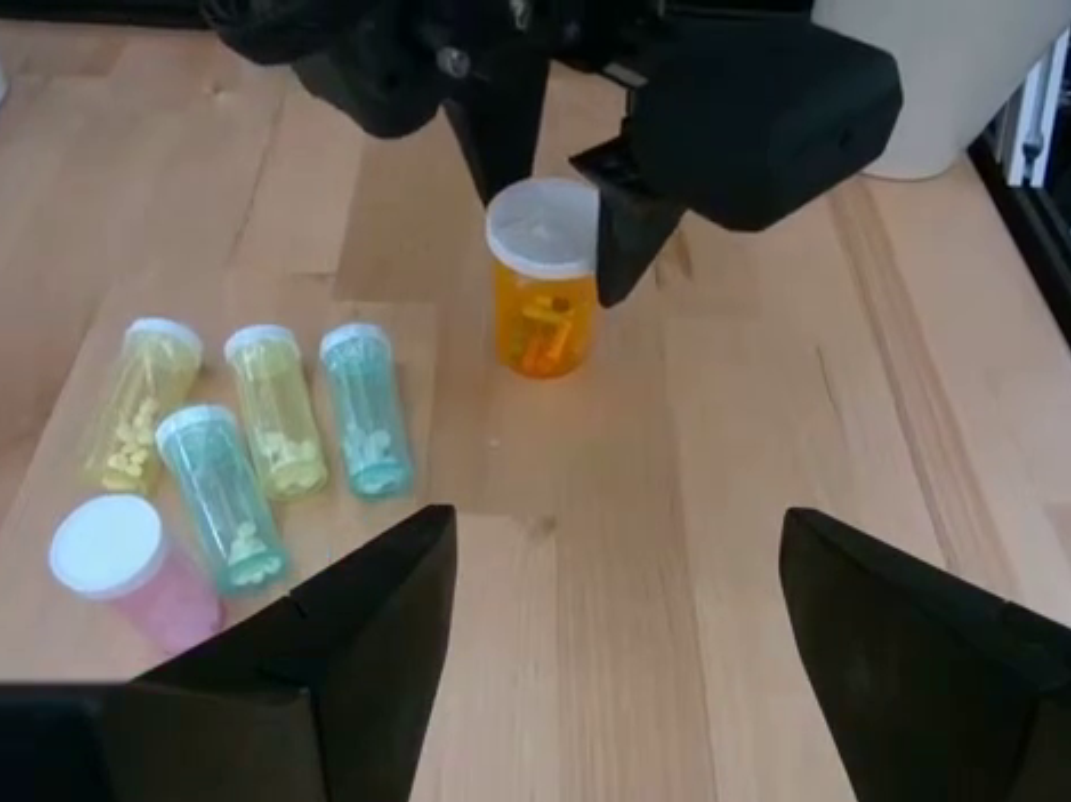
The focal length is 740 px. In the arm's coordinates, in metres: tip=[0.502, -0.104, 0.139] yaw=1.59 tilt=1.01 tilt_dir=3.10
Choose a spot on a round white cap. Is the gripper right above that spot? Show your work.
Round white cap: at (250, 334)
Spot straight below the gripper: (547, 769)
Gap right in the image ≈ -0.112 m
Gap up in the image ≈ 0.138 m
Image right, in the arm's axes = (cos(yaw), sin(yaw)) = (cos(1.59), sin(1.59)) = (-0.019, 1.000)
Image up, in the arm's axes = (-sin(yaw), cos(yaw)) = (-1.000, -0.019)
Move = gap right * image right + gap up * image up = -0.112 * (-0.019, 1.000) + 0.138 * (-1.000, -0.019) = (-0.136, -0.115) m
Target = tip + move = (0.502, -0.104) + (-0.136, -0.115) = (0.366, -0.219) m
Distance to move = sqrt((-0.136)^2 + (-0.115)^2) = 0.178 m
Lined up (within 0.02 m)? 0.178 >= 0.02, so no
